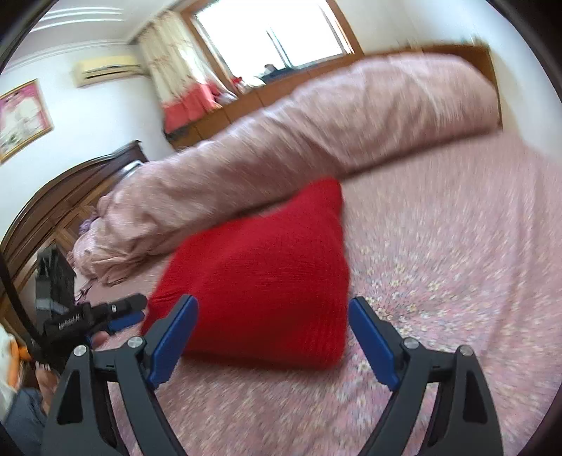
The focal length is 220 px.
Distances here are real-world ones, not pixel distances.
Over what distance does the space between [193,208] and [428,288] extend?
0.399m

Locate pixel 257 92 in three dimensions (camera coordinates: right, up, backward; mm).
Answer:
(-128, 1398, -1675)

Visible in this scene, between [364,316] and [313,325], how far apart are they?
6.1 cm

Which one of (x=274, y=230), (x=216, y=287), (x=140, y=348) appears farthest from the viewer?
(x=274, y=230)

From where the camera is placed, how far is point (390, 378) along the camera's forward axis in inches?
2.34

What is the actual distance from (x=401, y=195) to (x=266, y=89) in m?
1.937

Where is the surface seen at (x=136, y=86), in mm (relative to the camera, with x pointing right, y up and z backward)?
(-1572, 1798, -1637)

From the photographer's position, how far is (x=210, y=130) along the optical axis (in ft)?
6.533

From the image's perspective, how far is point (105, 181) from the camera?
4.294ft

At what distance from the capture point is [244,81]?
1.890 m

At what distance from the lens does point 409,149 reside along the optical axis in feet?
1.032

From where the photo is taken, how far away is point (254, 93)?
1691mm

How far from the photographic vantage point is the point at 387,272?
202 mm

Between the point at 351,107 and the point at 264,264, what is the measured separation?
330mm

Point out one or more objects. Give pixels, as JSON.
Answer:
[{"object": "dark wooden headboard", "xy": [53, 207]}]

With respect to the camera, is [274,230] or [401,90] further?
[401,90]

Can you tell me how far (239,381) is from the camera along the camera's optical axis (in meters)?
0.185

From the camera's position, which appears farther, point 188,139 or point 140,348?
point 188,139
